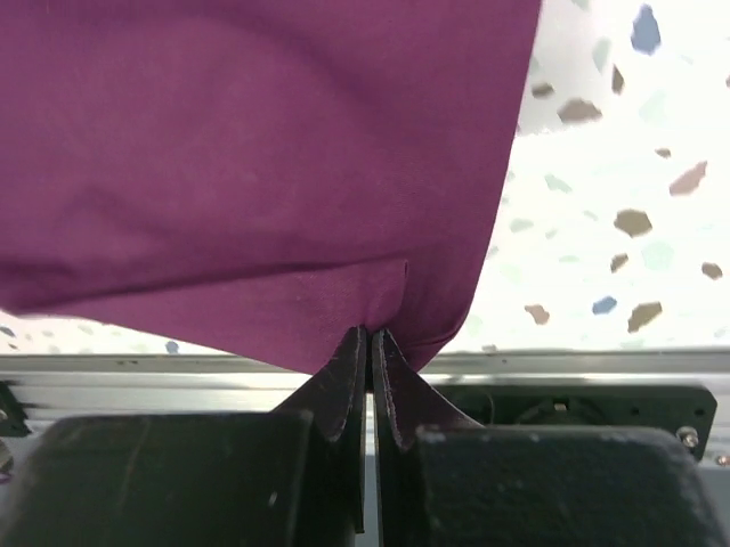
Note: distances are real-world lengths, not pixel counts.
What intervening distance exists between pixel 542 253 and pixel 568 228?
0.070ft

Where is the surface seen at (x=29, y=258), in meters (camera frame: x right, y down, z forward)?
(-0.219, -0.014, 0.282)

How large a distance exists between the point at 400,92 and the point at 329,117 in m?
0.037

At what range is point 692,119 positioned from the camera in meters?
0.226

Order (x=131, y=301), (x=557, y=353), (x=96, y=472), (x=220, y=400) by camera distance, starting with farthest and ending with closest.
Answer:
(x=220, y=400)
(x=557, y=353)
(x=131, y=301)
(x=96, y=472)

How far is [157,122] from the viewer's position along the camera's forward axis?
230mm

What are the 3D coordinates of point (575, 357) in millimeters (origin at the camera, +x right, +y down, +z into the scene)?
(140, 54, 312)

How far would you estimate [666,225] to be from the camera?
25.5cm

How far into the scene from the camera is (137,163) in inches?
9.63

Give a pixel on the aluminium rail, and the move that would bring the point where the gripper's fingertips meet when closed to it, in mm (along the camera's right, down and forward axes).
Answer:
(570, 365), offset (140, 42, 165)

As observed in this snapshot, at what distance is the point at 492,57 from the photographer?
20.5 cm

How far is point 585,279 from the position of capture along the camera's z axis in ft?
0.919

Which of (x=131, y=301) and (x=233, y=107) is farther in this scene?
(x=131, y=301)

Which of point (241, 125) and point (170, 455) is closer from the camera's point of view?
point (170, 455)

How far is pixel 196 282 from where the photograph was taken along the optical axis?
0.282 meters

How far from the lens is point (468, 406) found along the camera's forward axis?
0.079m

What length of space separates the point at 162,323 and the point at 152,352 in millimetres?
102

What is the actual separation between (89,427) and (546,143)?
0.255 metres
